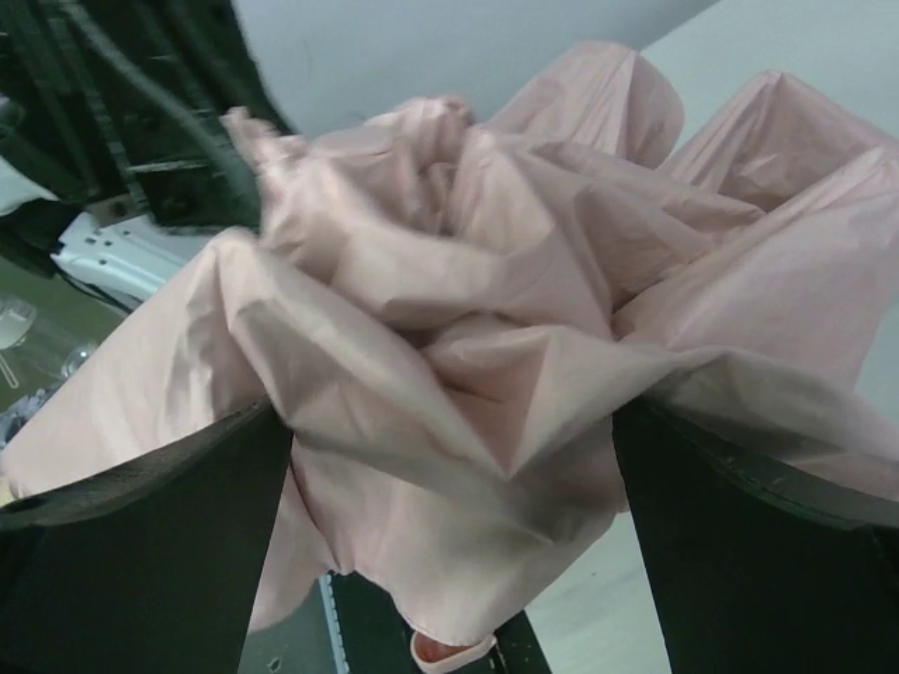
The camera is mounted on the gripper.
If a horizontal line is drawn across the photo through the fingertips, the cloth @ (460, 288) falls above it.
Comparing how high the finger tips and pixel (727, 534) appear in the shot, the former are higher.
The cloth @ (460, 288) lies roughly 1.6 in from the fingertips.
